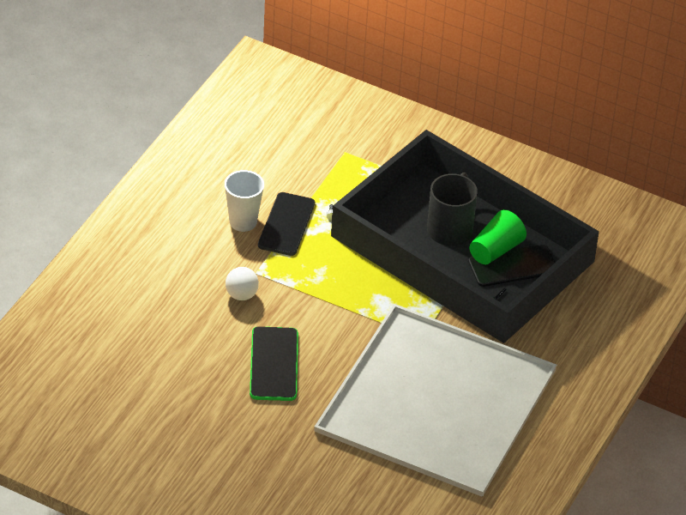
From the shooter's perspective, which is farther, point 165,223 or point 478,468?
point 165,223

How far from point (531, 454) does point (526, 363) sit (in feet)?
0.644

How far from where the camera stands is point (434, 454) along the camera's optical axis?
474.7 cm

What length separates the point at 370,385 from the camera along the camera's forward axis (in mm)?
4845

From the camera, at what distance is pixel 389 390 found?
4841 mm

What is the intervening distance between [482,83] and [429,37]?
130mm

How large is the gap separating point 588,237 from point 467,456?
0.495m

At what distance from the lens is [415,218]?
512.7cm

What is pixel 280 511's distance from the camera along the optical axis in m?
4.655

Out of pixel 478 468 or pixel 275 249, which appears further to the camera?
pixel 275 249

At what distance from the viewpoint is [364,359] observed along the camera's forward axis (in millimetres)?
4887

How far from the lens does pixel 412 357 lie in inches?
192.69

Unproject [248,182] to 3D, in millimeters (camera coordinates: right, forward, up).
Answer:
(-165, 5078, 130)

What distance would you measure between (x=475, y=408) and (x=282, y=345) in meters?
0.344

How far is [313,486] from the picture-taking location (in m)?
4.694

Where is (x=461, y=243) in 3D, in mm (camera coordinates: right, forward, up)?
(207, 5087, 25)

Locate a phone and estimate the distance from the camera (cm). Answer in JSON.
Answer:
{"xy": [514, 265], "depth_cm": 504.5}

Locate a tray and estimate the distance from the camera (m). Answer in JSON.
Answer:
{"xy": [436, 399], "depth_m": 4.831}

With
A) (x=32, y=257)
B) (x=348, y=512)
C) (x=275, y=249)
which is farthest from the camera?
(x=32, y=257)
